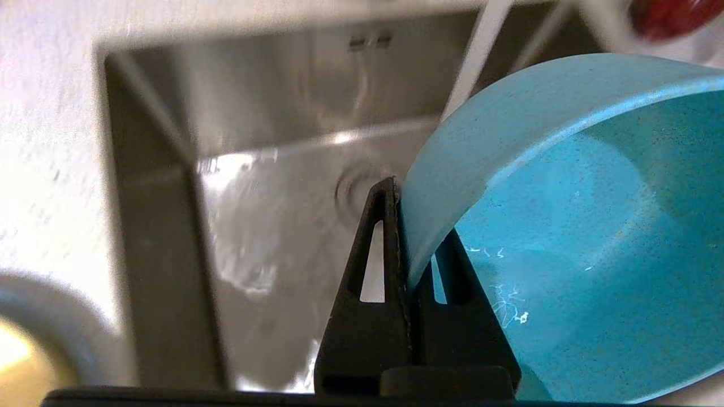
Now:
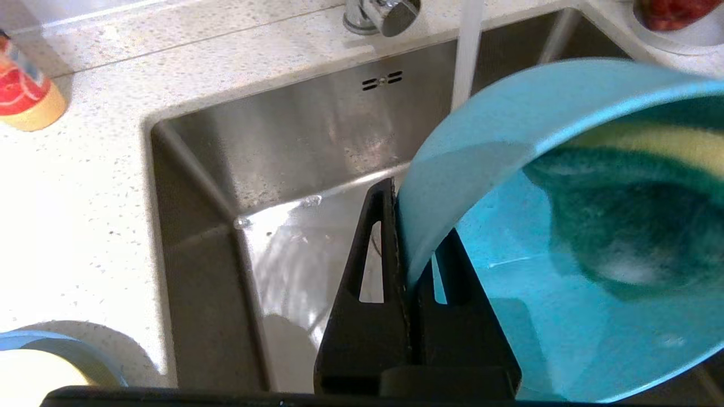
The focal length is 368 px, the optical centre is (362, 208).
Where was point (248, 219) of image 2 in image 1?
[207, 163]
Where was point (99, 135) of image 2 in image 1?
[38, 54]
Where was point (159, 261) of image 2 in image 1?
[114, 214]
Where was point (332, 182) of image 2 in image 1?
[301, 138]
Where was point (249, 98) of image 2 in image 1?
[224, 39]
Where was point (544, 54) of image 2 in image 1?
[533, 41]
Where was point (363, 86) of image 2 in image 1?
[350, 46]
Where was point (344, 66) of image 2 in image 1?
[333, 21]
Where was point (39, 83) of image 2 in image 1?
out of view
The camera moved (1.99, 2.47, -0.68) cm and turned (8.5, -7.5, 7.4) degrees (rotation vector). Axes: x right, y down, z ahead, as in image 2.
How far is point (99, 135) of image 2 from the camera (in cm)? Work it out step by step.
Same point in image 1: (38, 54)
Lens distortion: small
With the camera's turn undone = (38, 54) rotated by (-8.5, 7.5, -7.4) degrees = (114, 160)
Parallax in y = 160 - 135 = 25 px
Pixels from centre = 160 - 208 = -48 px
Depth = (focal length × move down - pixels from centre × move ahead) / parallax = (368 × 2.47 - (-48) × (-0.68)) / 25 = (908.96 - 32.64) / 25 = 876.32 / 25 = 35.1 cm
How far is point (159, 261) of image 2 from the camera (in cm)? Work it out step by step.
Same point in image 1: (114, 214)
Lens distortion: small
With the camera's turn undone = (114, 214) rotated by (-8.5, 7.5, -7.4) degrees = (181, 294)
Parallax in y = 294 - 261 = 33 px
Pixels from centre = 294 - 208 = 86 px
Depth = (focal length × move down - pixels from centre × move ahead) / parallax = (368 × 2.47 - 86 × (-0.68)) / 33 = (908.96 - (-58.48)) / 33 = 967.44 / 33 = 29.3 cm
